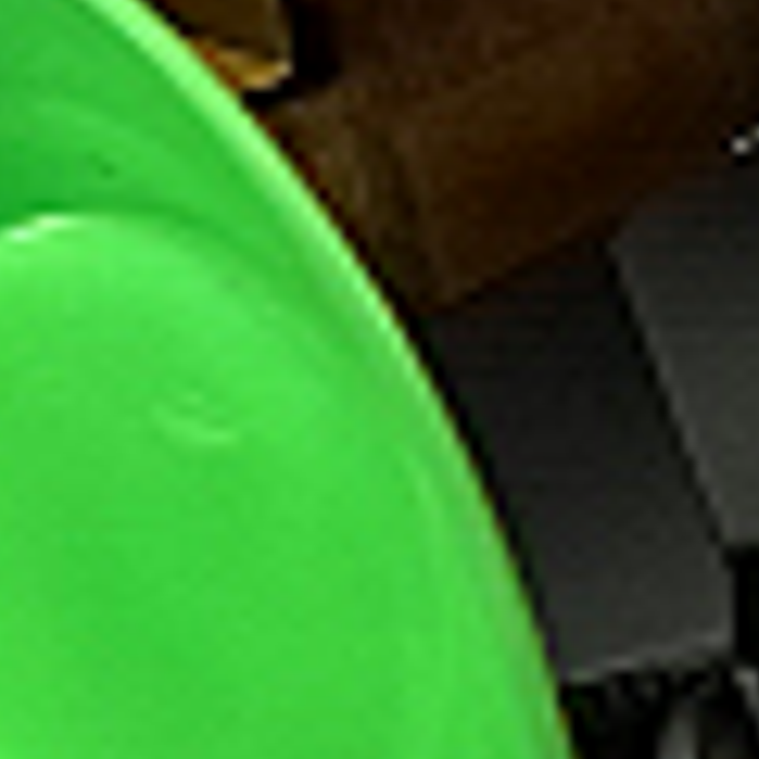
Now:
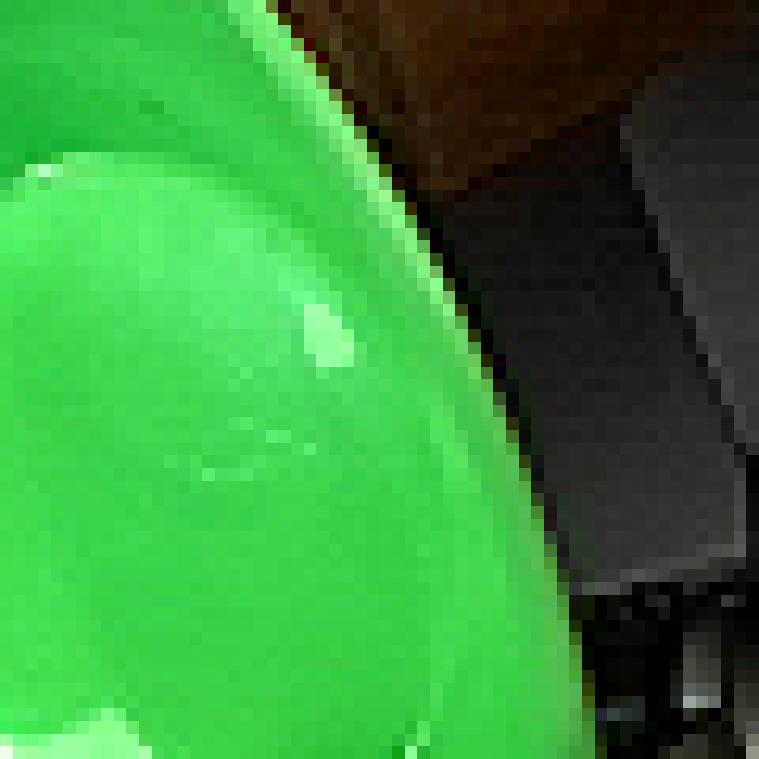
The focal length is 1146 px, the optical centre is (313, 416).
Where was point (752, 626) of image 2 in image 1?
[728, 706]
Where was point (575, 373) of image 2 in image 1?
[569, 470]
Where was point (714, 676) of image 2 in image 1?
[692, 754]
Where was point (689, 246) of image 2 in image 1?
[674, 358]
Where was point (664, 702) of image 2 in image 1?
out of view
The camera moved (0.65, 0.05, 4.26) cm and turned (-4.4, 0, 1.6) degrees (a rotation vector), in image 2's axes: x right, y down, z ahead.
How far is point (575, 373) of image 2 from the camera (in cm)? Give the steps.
In image 1: (569, 470)
Lens distortion: small
With the camera's turn undone = (569, 470) rotated by (4.4, 0, -1.6) degrees = (569, 375)
Parallax in x = 569 - 575 = -6 px, too small to triangulate
Depth by eye ≈ 58.1 cm
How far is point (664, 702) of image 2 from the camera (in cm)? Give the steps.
In image 1: out of view, so can't triangulate
Depth by eye ≈ 43.9 cm
